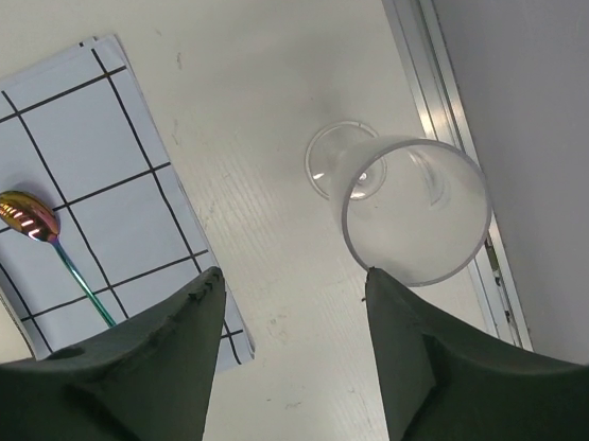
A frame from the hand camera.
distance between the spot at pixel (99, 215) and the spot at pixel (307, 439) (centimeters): 29.8
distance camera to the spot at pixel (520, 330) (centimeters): 38.7
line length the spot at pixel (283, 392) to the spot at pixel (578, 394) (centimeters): 39.4
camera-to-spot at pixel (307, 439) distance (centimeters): 41.7
